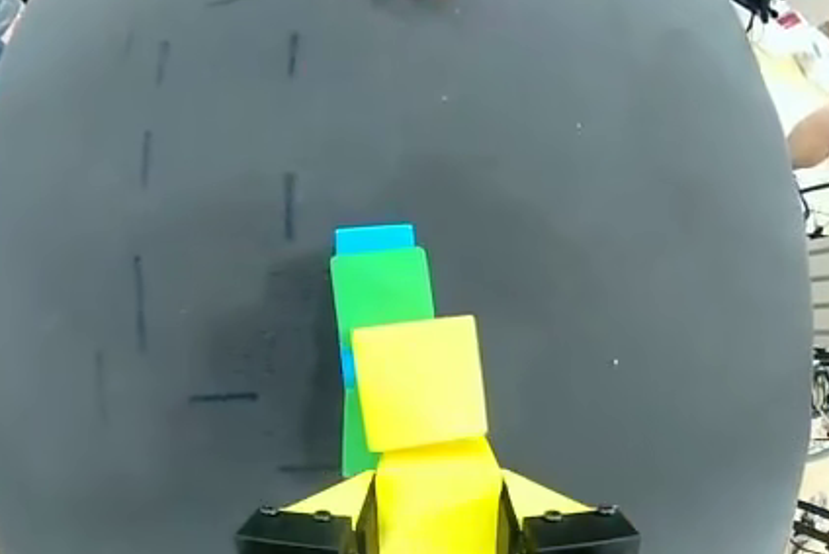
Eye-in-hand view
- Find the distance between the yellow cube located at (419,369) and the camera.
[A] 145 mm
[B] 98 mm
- B
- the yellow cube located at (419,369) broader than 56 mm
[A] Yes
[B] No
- B
